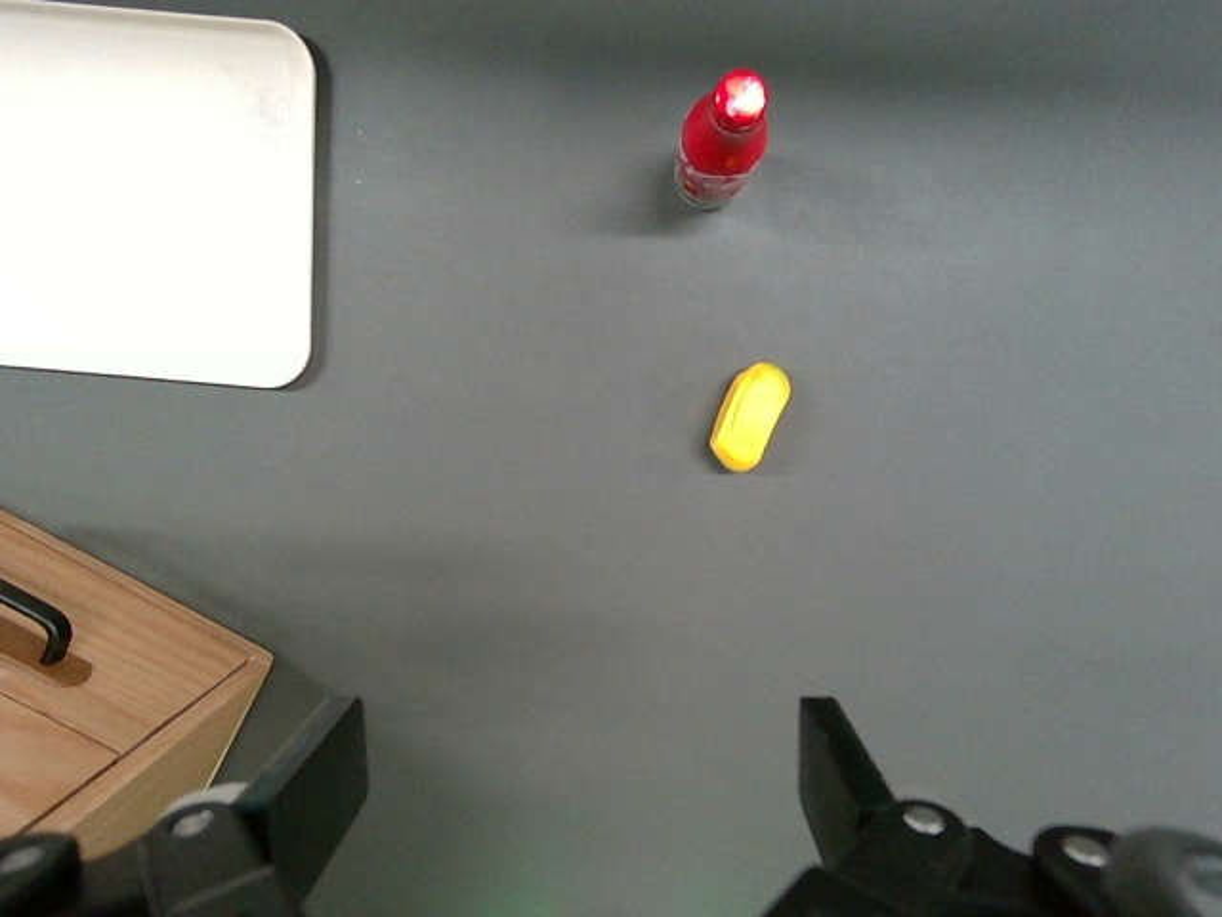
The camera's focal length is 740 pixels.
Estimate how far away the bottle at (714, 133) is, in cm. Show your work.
Actual size ≈ 4.9 cm
Edge pixels: (686, 120), (761, 157)
Size in pixels = sqrt((761 - 686)^2 + (157 - 120)^2) = 84 px
Depth = focal length * actual size / size in pixels = 740 * 4.9 / 84 = 43.2 cm
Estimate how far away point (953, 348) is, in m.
0.567
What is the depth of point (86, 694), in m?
0.493
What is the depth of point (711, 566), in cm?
59.7
